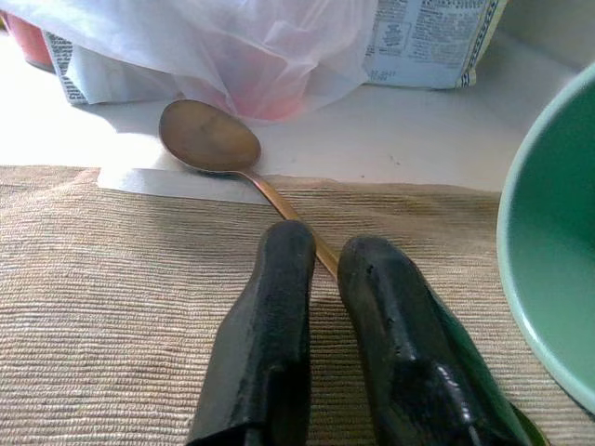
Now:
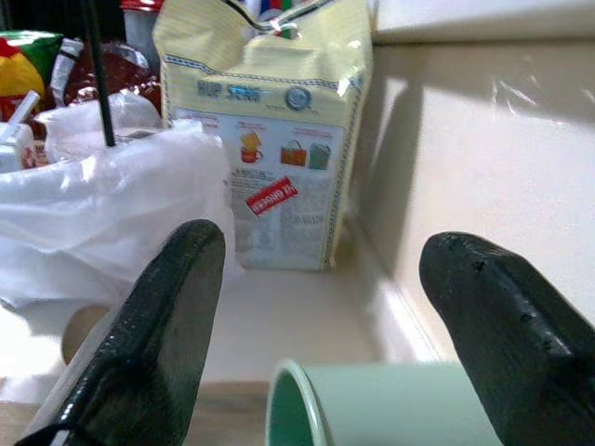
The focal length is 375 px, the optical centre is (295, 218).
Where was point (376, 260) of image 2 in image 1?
[551, 62]
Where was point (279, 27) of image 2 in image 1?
out of view
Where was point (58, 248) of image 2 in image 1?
out of view
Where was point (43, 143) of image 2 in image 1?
out of view
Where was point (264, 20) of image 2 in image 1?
out of view
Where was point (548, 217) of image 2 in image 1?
out of view
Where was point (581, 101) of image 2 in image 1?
out of view
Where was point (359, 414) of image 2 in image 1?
out of view
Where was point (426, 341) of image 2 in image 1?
out of view
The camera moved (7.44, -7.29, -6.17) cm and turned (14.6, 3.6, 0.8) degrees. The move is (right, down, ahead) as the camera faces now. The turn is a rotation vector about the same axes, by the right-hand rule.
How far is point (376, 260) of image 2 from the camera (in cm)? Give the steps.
Match in image 1: (551, 62)
Lens distortion: small
Without the rotation = (551, 62) rotated by (-14.6, -3.6, -0.8) degrees = (501, 166)
Parallax in x = 501 − 376 = 125 px
Pixels from centre = 501 − 295 = 206 px
Depth = (focal length × move right − pixels from centre × move ahead) / parallax = (375 × 7.44 − 206 × (-6.17)) / 125 = (2790 − (-1271.02)) / 125 = 4061.02 / 125 = 32.5 cm
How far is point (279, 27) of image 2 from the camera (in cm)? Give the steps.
Match in image 1: out of view, so can't triangulate
Depth ≈ 30.3 cm
